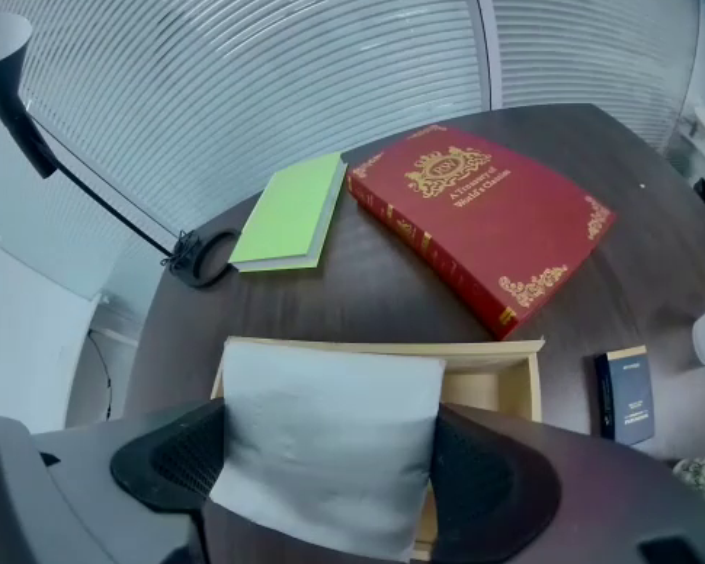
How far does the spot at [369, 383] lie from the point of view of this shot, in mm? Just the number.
70
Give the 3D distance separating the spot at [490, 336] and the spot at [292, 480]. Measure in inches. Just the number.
7.3
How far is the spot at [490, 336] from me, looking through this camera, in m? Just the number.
0.178
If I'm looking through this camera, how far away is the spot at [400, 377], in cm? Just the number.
7.0
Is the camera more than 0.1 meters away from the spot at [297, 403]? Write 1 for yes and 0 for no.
0
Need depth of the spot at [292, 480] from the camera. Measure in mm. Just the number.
64
